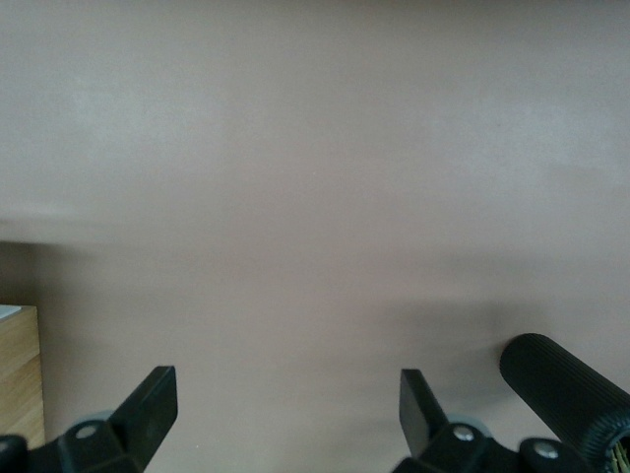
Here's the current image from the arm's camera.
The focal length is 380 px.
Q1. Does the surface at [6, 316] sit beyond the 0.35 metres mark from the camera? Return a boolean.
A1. true

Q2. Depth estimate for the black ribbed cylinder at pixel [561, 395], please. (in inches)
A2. 18.3

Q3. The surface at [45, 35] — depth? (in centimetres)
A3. 49.3

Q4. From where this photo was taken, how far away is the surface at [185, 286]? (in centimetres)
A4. 55.8

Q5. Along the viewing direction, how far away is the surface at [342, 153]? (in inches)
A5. 20.9

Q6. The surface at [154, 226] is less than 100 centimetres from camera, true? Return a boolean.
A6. true

